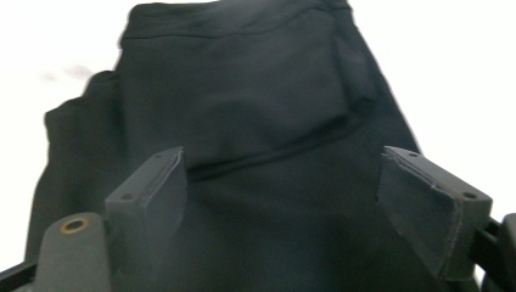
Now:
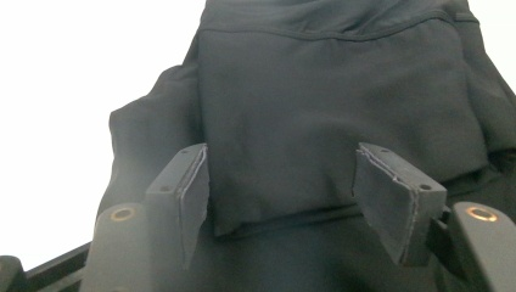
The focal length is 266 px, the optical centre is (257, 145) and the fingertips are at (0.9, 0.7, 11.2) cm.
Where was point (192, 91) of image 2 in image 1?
[117, 89]
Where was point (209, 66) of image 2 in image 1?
[131, 67]
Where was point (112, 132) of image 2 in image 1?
[47, 128]
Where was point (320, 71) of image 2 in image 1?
[226, 59]
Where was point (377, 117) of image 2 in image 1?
[272, 89]
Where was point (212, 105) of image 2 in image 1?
[133, 96]
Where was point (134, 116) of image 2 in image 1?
[67, 113]
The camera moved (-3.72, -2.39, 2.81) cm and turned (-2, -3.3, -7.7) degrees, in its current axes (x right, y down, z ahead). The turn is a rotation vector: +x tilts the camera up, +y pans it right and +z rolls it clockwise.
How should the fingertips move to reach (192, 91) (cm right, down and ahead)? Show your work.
Match in image 1: (117, 89)
Lens distortion: small
Without the rotation = (117, 89) rotated by (2, 3.3, 7.7) degrees = (144, 64)
Parallax in x = 144 - 192 = -48 px
Pixels from centre = 144 - 257 = -113 px
Depth = (focal length * move right - pixels from centre * move ahead) / parallax = (266 * (-3.72) - (-113) * 2.81) / (-48) = (-989.52 - (-317.53)) / (-48) = -671.99 / (-48) = 14.0 cm
Right of the camera = (x - centre x) * depth / focal length = (192 - 257) * 14.0 / 266 = -3.4 cm
Down from the camera = (y - centre y) * depth / focal length = (91 - 145) * 14.0 / 266 = -2.8 cm
Offset = (right, down, depth) - fingertips = (-3.4, -2.8, 14.0) - (0.9, 0.7, 11.2) = (-4.3, -3.5, 2.8) cm
Is that point where the fingertips would close? no
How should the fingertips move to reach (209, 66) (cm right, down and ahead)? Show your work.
Match in image 1: (131, 67)
Lens distortion: small
Without the rotation = (131, 67) rotated by (2, 3.3, 7.7) degrees = (160, 44)
Parallax in x = 160 - 209 = -49 px
Pixels from centre = 160 - 257 = -97 px
Depth = (focal length * move right - pixels from centre * move ahead) / parallax = (266 * (-3.72) - (-97) * 2.81) / (-49) = (-989.52 - (-272.57)) / (-49) = -716.95 / (-49) = 14.6 cm
Right of the camera = (x - centre x) * depth / focal length = (209 - 257) * 14.6 / 266 = -2.6 cm
Down from the camera = (y - centre y) * depth / focal length = (66 - 145) * 14.6 / 266 = -4.3 cm
Offset = (right, down, depth) - fingertips = (-2.6, -4.3, 14.6) - (0.9, 0.7, 11.2) = (-3.5, -5.0, 3.4) cm
Is that point where the fingertips would close? no
